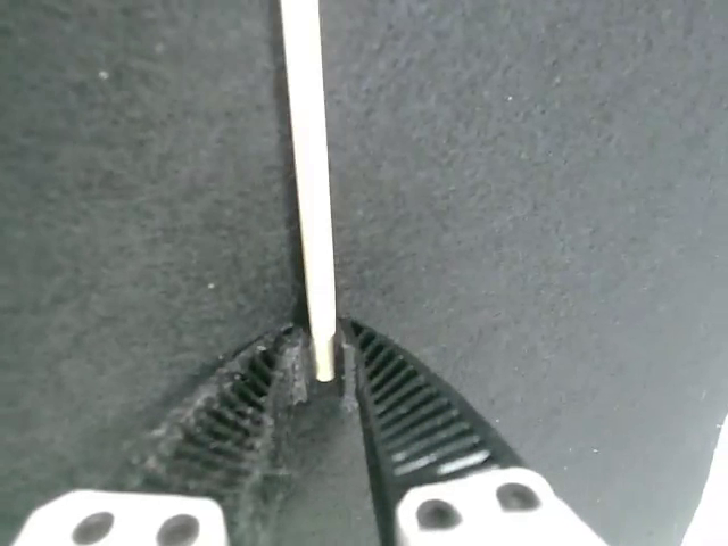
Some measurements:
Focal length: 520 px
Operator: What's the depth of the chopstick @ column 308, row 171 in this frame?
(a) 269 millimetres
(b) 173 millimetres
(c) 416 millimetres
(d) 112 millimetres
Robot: (d)
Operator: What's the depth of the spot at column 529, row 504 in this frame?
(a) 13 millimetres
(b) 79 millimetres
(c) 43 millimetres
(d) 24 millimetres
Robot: (b)
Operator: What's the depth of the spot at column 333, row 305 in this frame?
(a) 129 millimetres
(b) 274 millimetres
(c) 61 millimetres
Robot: (a)
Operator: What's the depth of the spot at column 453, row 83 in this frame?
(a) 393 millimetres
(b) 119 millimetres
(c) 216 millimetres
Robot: (b)
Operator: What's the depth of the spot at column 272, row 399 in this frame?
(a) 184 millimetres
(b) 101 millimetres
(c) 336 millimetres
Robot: (b)
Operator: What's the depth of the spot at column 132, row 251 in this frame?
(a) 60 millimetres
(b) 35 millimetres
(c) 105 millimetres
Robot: (c)
